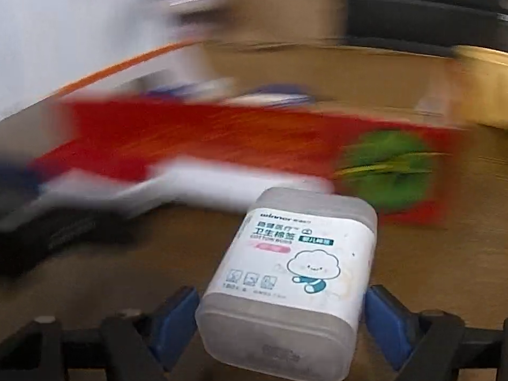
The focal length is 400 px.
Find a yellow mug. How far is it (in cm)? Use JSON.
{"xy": [506, 83], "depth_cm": 36.6}
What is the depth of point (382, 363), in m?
0.161
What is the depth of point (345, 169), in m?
0.240
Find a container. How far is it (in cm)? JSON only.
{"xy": [279, 308], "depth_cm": 11.1}
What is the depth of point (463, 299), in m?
0.192
